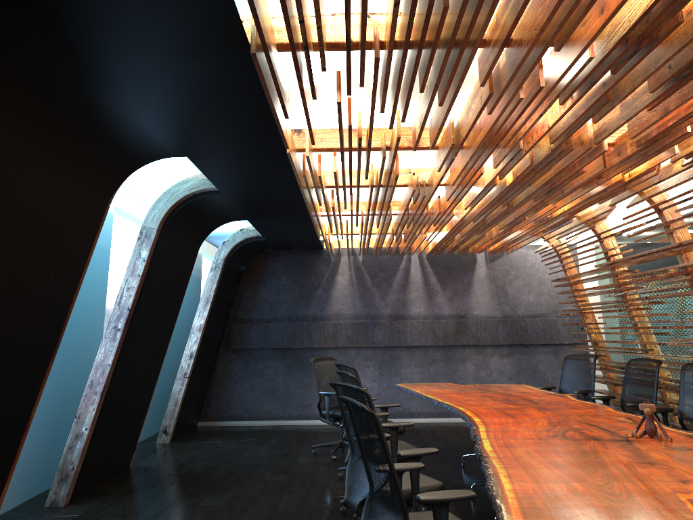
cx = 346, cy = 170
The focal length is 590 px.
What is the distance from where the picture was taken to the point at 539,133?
4335 millimetres

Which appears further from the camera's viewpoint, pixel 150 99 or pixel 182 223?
pixel 182 223

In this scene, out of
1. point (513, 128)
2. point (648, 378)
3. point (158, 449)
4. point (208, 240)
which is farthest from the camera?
point (208, 240)

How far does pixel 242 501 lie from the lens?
5.73 meters

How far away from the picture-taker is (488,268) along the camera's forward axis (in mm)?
11075

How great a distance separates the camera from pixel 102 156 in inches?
177

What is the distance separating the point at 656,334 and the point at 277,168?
15.8 ft

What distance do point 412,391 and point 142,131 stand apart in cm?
498

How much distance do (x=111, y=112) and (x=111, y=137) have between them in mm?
384

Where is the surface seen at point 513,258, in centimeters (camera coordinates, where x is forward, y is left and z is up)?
(1112, -312, -164)

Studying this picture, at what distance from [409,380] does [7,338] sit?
25.7ft

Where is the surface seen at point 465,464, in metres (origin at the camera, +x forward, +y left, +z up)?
(7.11, -1.42, -3.52)

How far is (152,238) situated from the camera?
248 inches

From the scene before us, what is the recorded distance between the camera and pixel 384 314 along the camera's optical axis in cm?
1088

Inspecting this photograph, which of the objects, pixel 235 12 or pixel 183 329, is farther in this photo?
pixel 183 329

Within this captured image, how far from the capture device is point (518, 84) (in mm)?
3408

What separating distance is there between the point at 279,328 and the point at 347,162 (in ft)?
15.8

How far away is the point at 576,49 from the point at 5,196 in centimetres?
340

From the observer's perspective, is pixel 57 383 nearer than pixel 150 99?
No

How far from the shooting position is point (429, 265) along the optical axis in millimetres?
11099

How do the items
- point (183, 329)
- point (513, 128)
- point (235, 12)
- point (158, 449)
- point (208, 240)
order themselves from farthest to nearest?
1. point (208, 240)
2. point (183, 329)
3. point (158, 449)
4. point (513, 128)
5. point (235, 12)

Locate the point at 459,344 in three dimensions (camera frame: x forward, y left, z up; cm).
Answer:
(1070, -204, -314)

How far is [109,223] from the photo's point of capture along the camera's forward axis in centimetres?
799
